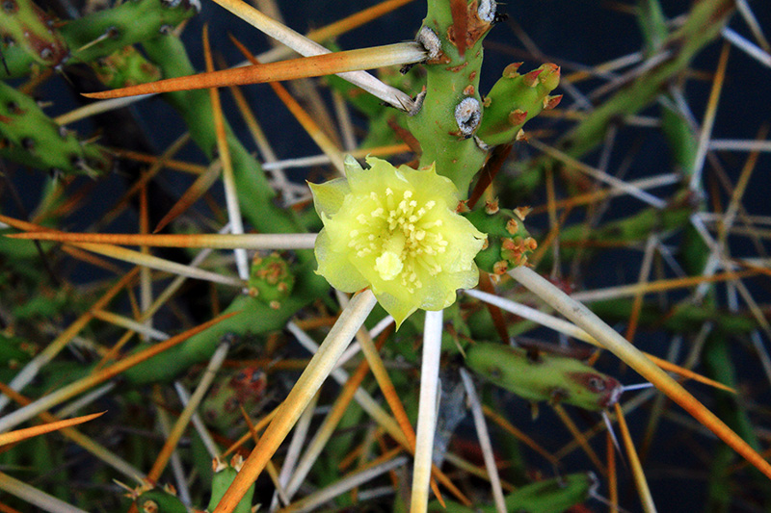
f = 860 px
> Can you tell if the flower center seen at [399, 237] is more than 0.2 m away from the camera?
Nope
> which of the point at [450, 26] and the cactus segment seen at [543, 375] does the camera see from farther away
The cactus segment seen at [543, 375]
